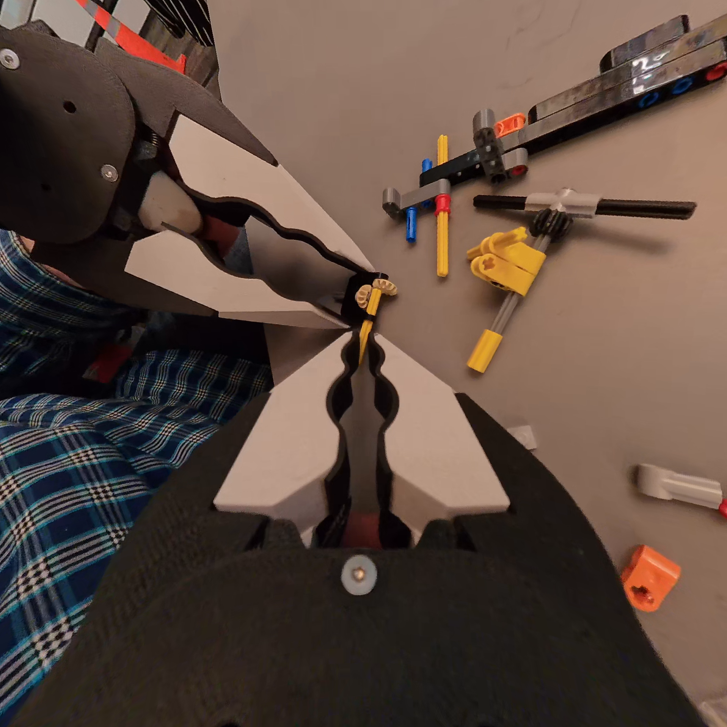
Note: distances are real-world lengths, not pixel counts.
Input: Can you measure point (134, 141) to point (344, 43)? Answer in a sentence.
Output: The vector from point (134, 141) to point (344, 43) has a length of 182 mm.
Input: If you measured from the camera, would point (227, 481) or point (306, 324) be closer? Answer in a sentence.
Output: Depth-wise, of point (227, 481) and point (306, 324), the nearer is point (227, 481).
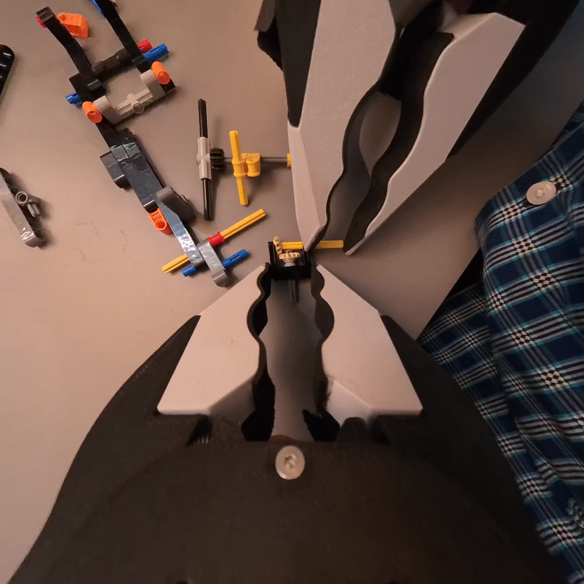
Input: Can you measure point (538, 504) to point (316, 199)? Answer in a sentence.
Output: The vector from point (538, 504) to point (316, 199) has a length of 199 mm.
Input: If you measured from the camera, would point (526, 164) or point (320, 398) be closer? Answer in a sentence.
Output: Depth-wise, of point (526, 164) and point (320, 398), the nearer is point (320, 398).
